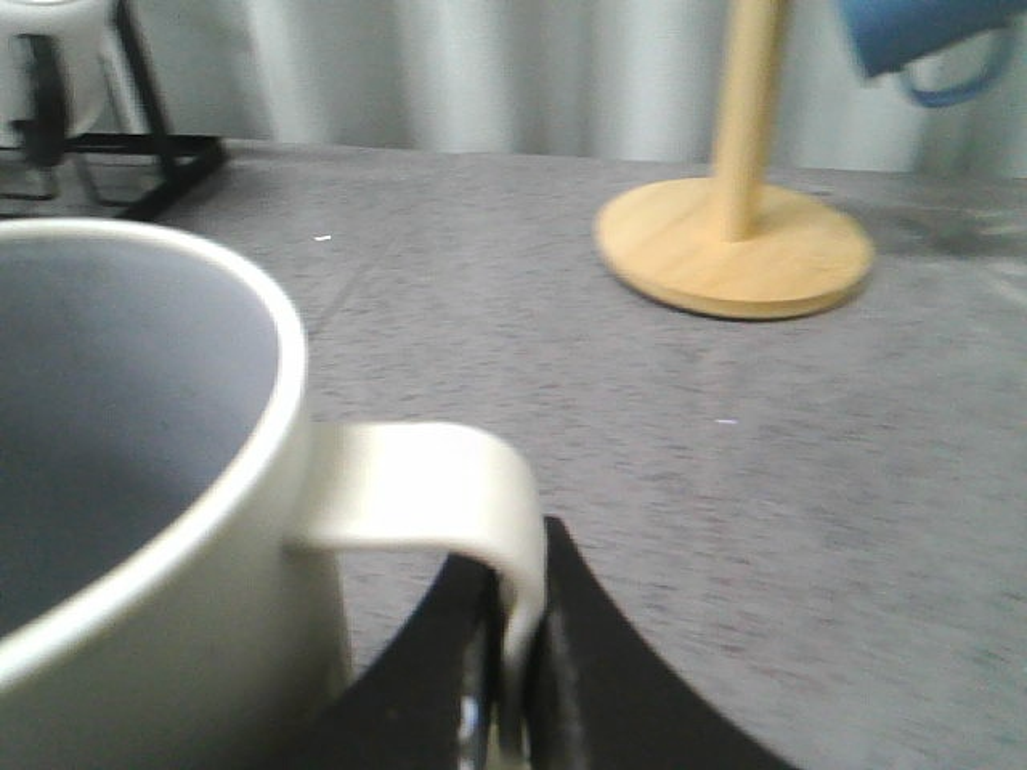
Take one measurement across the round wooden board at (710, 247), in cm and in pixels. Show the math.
Actual span ≈ 12.3 cm
Edges: (598, 234), (870, 266)
Span in pixels = √((870 - 598)² + (266 - 234)²) = 274 px
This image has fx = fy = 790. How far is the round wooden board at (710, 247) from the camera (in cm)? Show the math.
Distance = focal length × actual span / span in pixels = 790 × 12.3 / 274 = 35.5 cm
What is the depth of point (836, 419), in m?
0.285
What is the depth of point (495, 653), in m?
0.088
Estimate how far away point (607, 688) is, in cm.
7.2
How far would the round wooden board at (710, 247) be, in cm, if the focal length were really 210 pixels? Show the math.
Distance = focal length × actual span / span in pixels = 210 × 12.3 / 274 = 9.4 cm
